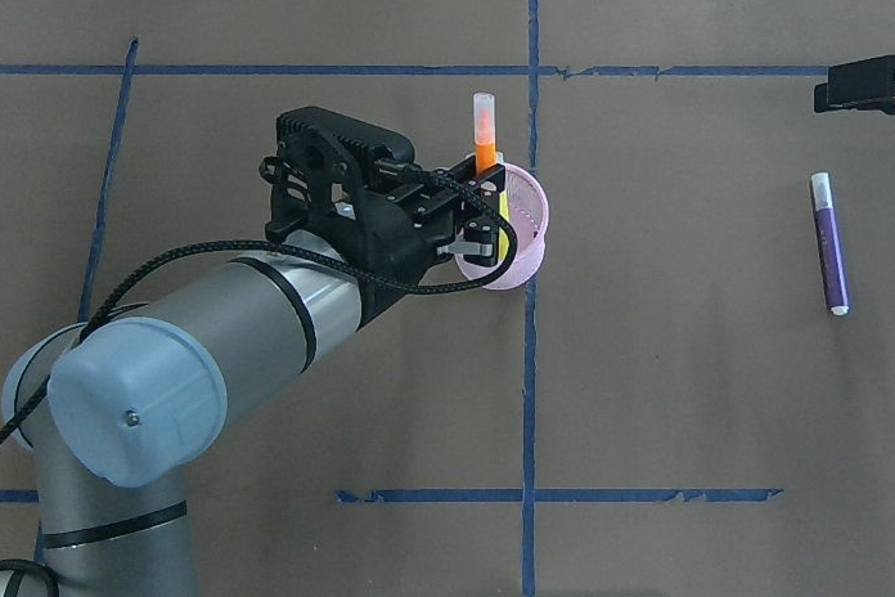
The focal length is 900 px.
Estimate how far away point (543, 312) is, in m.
0.812
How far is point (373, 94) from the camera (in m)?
0.890
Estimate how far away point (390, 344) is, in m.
0.799
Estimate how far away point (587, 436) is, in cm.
77.1
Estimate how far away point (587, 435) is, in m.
0.773
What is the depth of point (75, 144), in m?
0.862
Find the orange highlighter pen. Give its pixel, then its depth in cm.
(485, 138), 66.7 cm
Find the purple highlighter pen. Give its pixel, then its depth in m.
(827, 229), 0.833 m
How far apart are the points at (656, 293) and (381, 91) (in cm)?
33.3
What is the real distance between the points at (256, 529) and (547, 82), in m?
0.478
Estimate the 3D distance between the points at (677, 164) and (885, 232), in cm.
20.5
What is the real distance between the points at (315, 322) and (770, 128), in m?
0.534
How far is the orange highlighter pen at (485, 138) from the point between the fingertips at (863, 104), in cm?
29.6
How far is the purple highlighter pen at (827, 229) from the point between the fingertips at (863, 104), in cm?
16.8
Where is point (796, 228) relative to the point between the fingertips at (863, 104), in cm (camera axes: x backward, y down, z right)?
-14.3, 10.4, -1.4
